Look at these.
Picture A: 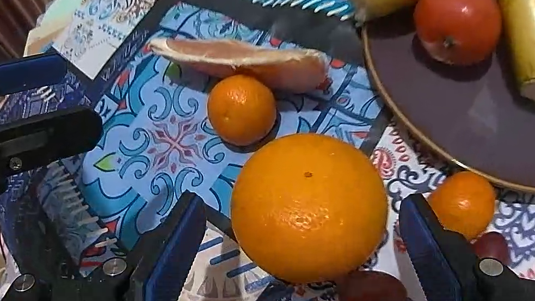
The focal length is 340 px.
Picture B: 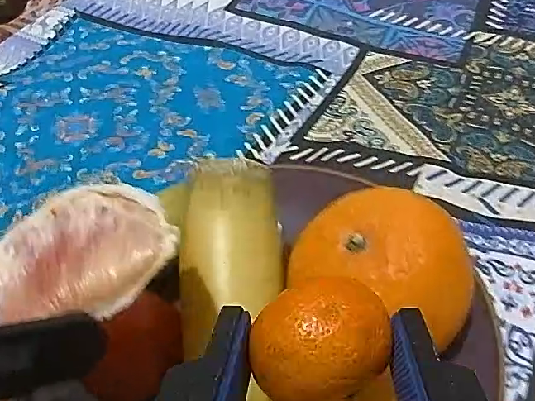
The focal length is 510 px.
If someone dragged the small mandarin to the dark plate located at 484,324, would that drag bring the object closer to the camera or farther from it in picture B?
farther
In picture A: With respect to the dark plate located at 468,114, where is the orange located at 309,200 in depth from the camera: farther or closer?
closer
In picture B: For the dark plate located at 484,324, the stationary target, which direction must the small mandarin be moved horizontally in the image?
right
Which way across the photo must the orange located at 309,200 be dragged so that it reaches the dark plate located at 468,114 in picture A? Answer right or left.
right
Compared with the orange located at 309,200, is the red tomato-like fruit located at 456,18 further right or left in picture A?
right
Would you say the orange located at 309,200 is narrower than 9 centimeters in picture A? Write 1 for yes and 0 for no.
1
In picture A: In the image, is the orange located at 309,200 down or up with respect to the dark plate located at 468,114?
down
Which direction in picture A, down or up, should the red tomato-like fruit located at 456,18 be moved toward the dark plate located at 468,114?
down
